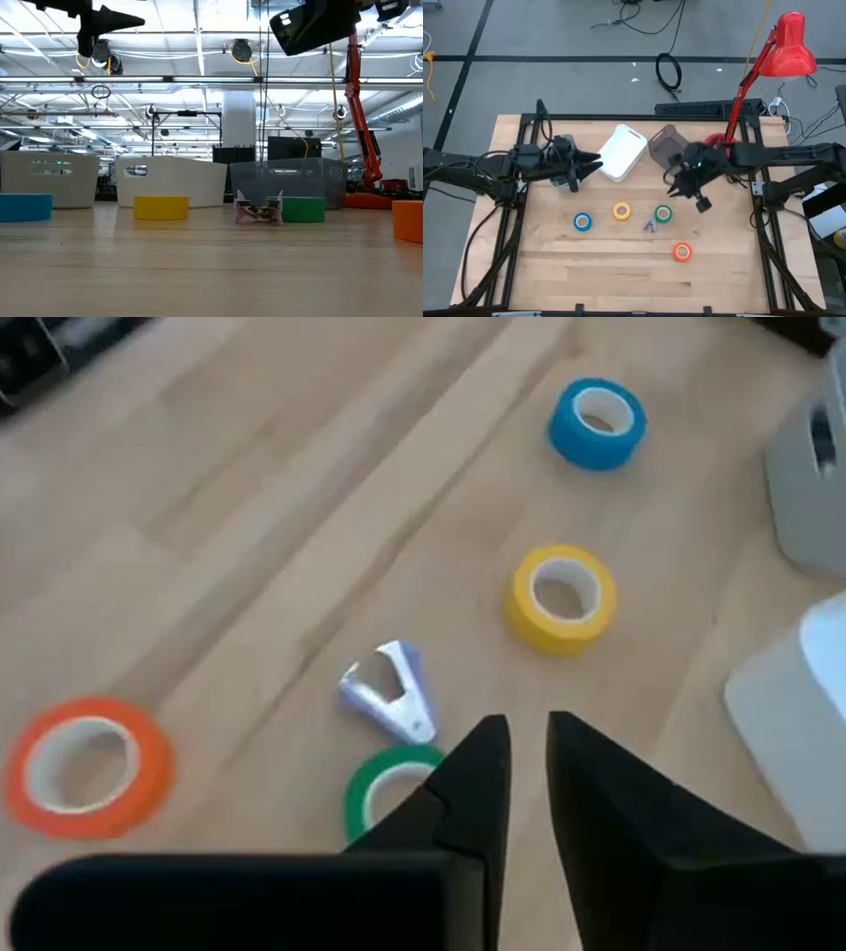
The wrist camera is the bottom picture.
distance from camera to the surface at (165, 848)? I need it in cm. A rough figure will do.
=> The depth is 27 cm.
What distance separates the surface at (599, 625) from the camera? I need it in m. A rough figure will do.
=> 0.32 m from the camera.
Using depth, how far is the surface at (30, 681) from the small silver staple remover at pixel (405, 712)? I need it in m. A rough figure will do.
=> That's roughly 0.19 m.
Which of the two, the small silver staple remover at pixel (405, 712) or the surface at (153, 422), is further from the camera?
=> The surface at (153, 422), I'd say.
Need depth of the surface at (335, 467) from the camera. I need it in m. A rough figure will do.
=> Depth: 0.37 m.
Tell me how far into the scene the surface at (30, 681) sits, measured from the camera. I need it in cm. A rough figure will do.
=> Its depth is about 30 cm.
